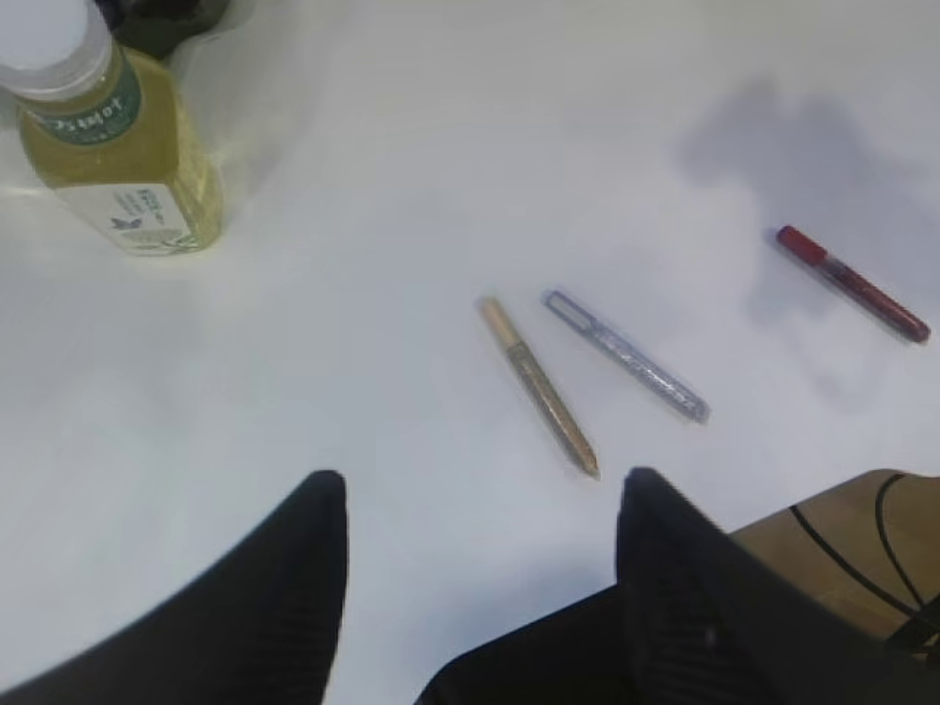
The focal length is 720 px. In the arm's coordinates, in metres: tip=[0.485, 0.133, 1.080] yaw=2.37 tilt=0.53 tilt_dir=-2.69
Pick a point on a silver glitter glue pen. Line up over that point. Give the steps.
Silver glitter glue pen: pixel (605, 338)
Going straight down, the gripper lands at: (371, 449)
Error right in the picture ≈ 0.146 m
Error up in the picture ≈ 0.069 m
Picture right, in the arm's axes = (cos(yaw), sin(yaw)) = (cos(2.37), sin(2.37)) = (-0.717, 0.697)
Picture up, in the arm's axes = (-sin(yaw), cos(yaw)) = (-0.697, -0.717)
Move = error right * picture right + error up * picture up = 0.146 * (-0.717, 0.697) + 0.069 * (-0.697, -0.717) = (-0.153, 0.052) m
Target = tip + move = (0.485, 0.133) + (-0.153, 0.052) = (0.332, 0.185) m
Distance to move = sqrt((-0.153)^2 + 0.052^2) = 0.162 m
Lined up already (within 0.02 m)? 0.162 >= 0.02, so no
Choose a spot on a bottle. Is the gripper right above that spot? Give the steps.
Bottle: pixel (106, 131)
Going straight down, the gripper lands at: (371, 449)
Error right in the picture ≈ -0.110 m
Error up in the picture ≈ 0.123 m
Picture right, in the arm's axes = (cos(yaw), sin(yaw)) = (cos(2.37), sin(2.37)) = (-0.717, 0.697)
Picture up, in the arm's axes = (-sin(yaw), cos(yaw)) = (-0.697, -0.717)
Move = error right * picture right + error up * picture up = -0.110 * (-0.717, 0.697) + 0.123 * (-0.697, -0.717) = (-0.007, -0.165) m
Target = tip + move = (0.485, 0.133) + (-0.007, -0.165) = (0.478, -0.032) m
Distance to move = sqrt((-0.007)^2 + (-0.165)^2) = 0.165 m
Lined up (within 0.02 m)? 0.165 >= 0.02, so no
